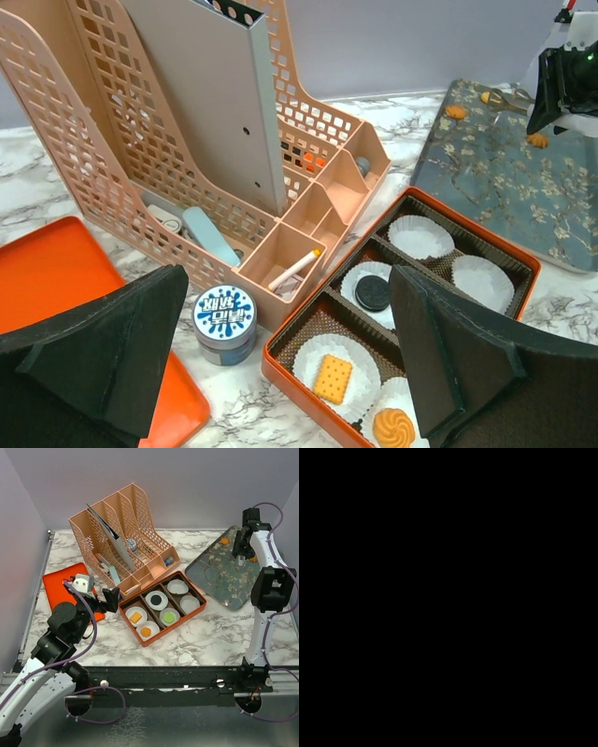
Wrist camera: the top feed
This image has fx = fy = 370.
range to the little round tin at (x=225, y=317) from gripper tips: 23.4 centimeters
